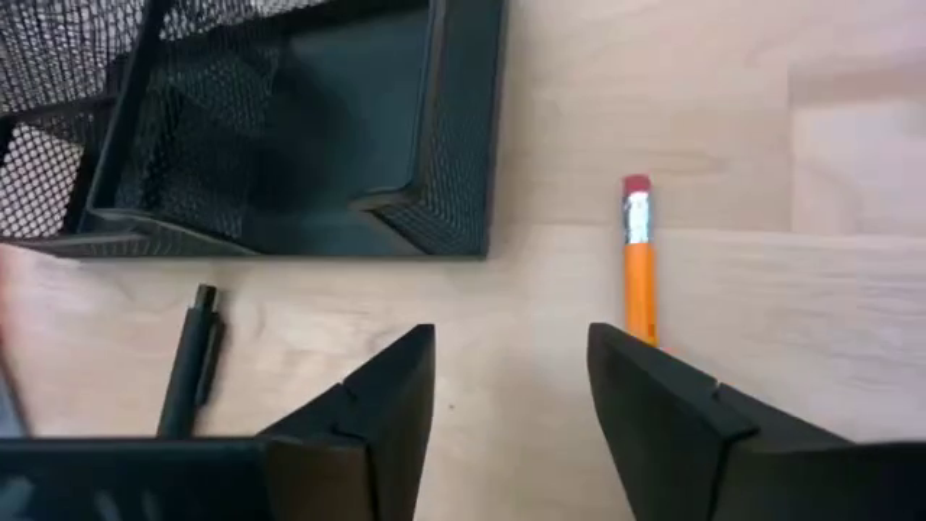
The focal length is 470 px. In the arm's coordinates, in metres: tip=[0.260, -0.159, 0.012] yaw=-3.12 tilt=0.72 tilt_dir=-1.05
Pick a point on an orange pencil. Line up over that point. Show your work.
Orange pencil: at (638, 216)
Spot straight below the gripper: (538, 350)
Gap right in the image ≈ 0.030 m
Gap up in the image ≈ 0.034 m
Image right, in the arm's axes = (cos(yaw), sin(yaw)) = (cos(-3.12), sin(-3.12)) = (-1.000, -0.022)
Image up, in the arm's axes = (-sin(yaw), cos(yaw)) = (0.022, -1.000)
Move = gap right × image right + gap up × image up = 0.030 × (-1.000, -0.022) + 0.034 × (0.022, -1.000) = (-0.029, -0.035) m
Target = tip + move = (0.260, -0.159) + (-0.029, -0.035) = (0.231, -0.194) m
Length of the move = √((-0.029)² + (-0.035)²) = 0.045 m
Lined up before the move (within 0.02 m)? 0.045 ≥ 0.02, so no
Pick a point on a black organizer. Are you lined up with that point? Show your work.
Black organizer: at (229, 128)
Spot straight below the gripper: (538, 350)
Gap right in the image ≈ -0.109 m
Gap up in the image ≈ 0.083 m
Image right, in the arm's axes = (cos(yaw), sin(yaw)) = (cos(-3.12), sin(-3.12)) = (-1.000, -0.022)
Image up, in the arm's axes = (-sin(yaw), cos(yaw)) = (0.022, -1.000)
Move = gap right × image right + gap up × image up = -0.109 × (-1.000, -0.022) + 0.083 × (0.022, -1.000) = (0.111, -0.081) m
Target = tip + move = (0.260, -0.159) + (0.111, -0.081) = (0.371, -0.240) m
Length of the move = √(0.111² + (-0.081)²) = 0.137 m
Lined up (within 0.02 m)? 0.137 ≥ 0.02, so no
